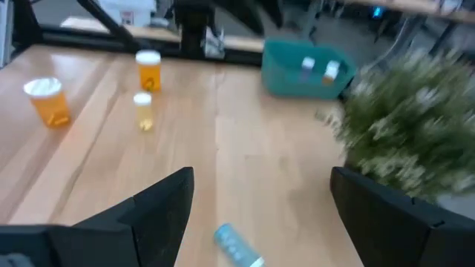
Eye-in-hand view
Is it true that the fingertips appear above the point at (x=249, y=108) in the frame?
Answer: Nope.
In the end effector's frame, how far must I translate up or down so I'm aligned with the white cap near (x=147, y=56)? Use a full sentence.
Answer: In the end effector's frame, the vertical correction needed to align with the white cap near (x=147, y=56) is 1.4 inches up.
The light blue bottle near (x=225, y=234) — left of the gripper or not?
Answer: Yep.
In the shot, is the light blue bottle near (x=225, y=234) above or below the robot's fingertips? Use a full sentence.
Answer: The light blue bottle near (x=225, y=234) appears below the robot's fingertips in the shot.
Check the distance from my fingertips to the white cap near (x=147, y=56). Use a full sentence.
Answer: The Euclidean distance from the gripper fingertips to the white cap near (x=147, y=56) is 17.0 inches.
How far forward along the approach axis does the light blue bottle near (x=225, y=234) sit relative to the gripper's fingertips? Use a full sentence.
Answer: The forward offset of the light blue bottle near (x=225, y=234) from the gripper's fingertips along the tool axis is 4.9 inches.
